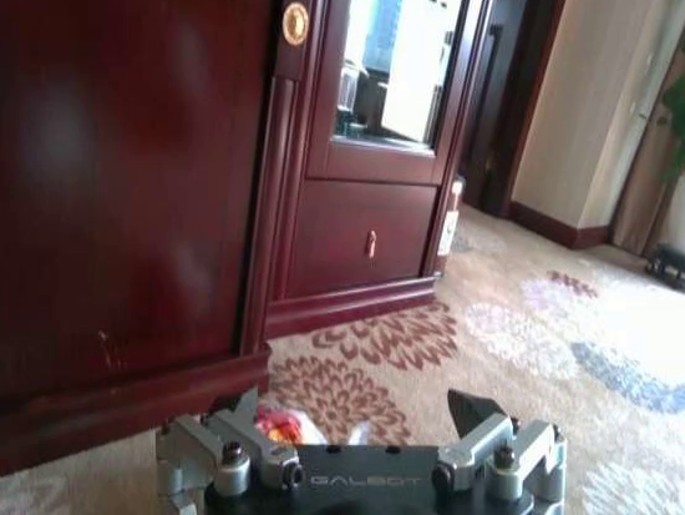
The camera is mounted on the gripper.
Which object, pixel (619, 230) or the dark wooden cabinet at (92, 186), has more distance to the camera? pixel (619, 230)
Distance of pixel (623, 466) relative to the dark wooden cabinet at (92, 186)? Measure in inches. ~40.7 in
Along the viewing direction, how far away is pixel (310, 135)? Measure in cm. ~82.8 cm
